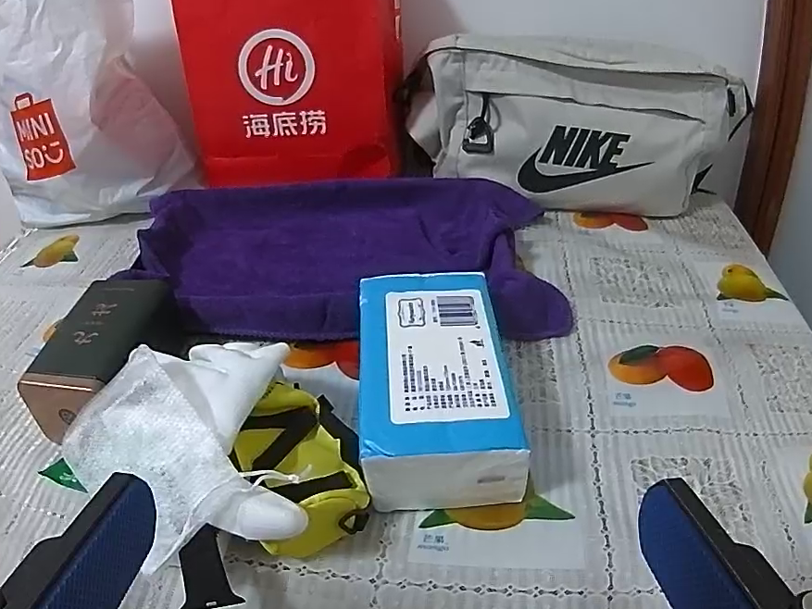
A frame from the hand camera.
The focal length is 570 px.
For the blue tissue pack located at (438, 391) to have a larger x coordinate than the yellow-and-black fabric pouch located at (308, 465), which way must the x-axis increase across the image: left or right?
(A) right
(B) left
A

Viewed upside down, would the black watch strap located at (206, 576) look lower in the photo than the yellow-and-black fabric pouch located at (308, 465)?
(A) no
(B) yes
A

Which side of the image, left or right, is farther from the white cloth located at (239, 377)?
(A) right
(B) left
A

Suppose the lens faces south horizontally: is the white cloth located at (239, 377) more to the west or east of the image centre?
(A) west
(B) east
B

